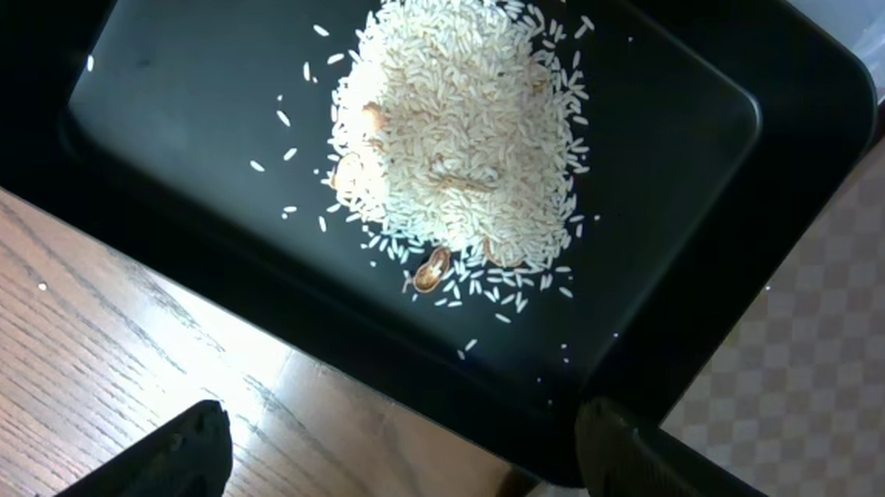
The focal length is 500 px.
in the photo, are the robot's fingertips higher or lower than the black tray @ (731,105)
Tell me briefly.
The robot's fingertips are lower in the photo.
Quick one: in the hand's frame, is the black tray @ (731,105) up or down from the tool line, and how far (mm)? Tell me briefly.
Move the gripper 34 mm up.
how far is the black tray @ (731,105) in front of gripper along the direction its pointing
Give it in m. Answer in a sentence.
For the fingertips to be even with the black tray @ (731,105), the arm must advance 0.143 m.
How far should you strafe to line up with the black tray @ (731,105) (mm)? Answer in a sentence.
Seen from the wrist camera, the black tray @ (731,105) is offset from the fingertips by 139 mm to the right.
